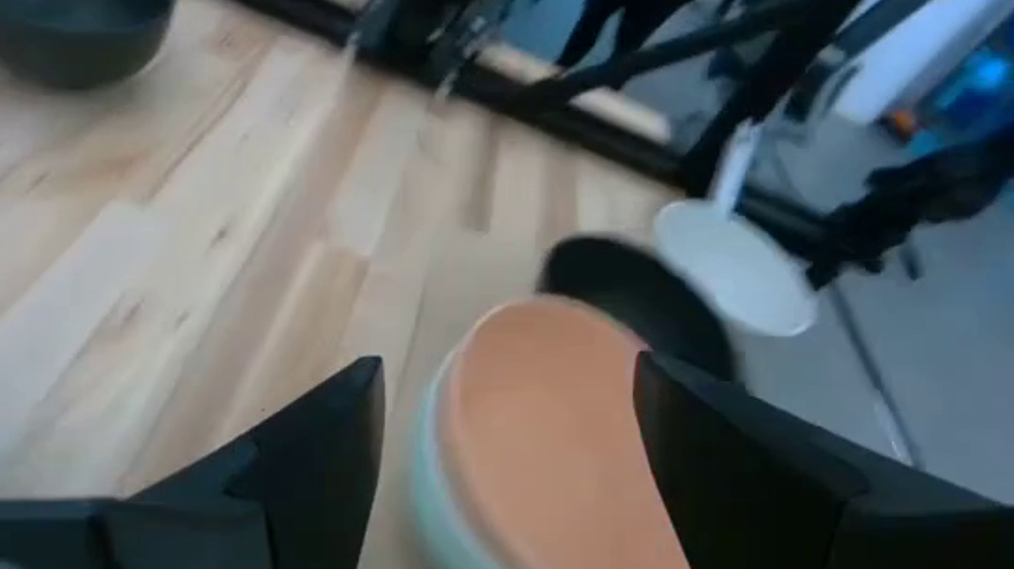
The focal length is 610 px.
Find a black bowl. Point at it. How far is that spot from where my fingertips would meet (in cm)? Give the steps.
Where the fingertips would meet: pixel (507, 380), depth ≈ 11.0 cm
Black bowl: pixel (601, 271), depth ≈ 46.3 cm
Forward = object depth - fingertip depth = 46.3 - 11.0 = 35.3 cm
Right of the fingertips ≈ 10.5 cm
Down from the fingertips ≈ -2.1 cm
Total distance = √(forward² + right² + down²) = √(35.3² + 10.5² + (-2.1)²) = 36.9 cm
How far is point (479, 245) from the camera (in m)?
0.518
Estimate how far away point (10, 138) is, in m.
0.410
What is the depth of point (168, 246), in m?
0.397
